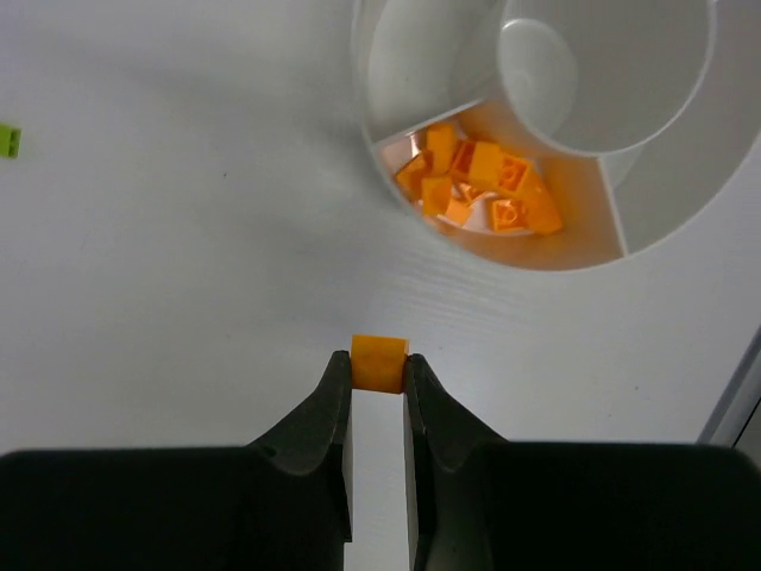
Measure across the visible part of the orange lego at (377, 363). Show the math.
Actual size ≈ 1.5 cm
Endpoints: (374, 390), (381, 337)
Apparent size = √((381 − 374)² + (390 − 337)²) = 53 px
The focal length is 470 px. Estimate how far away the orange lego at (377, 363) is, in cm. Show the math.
Distance = focal length × actual size / apparent size = 470 × 1.5 / 53 = 13.3 cm
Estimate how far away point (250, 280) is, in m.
0.272
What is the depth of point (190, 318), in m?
0.278
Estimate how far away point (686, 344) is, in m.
0.291
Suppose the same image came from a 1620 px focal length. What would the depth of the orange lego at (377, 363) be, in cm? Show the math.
Distance = focal length × actual size / apparent size = 1620 × 1.5 / 53 = 45.8 cm
